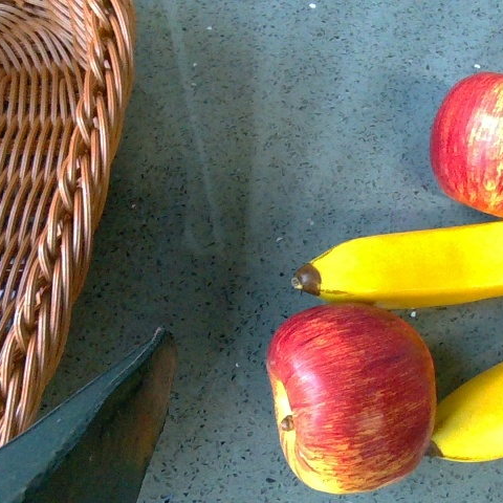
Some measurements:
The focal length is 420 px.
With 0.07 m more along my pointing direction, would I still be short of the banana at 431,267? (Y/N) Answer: Y
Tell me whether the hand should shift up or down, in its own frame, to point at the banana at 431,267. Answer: down
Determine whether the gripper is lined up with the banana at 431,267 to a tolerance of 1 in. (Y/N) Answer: N
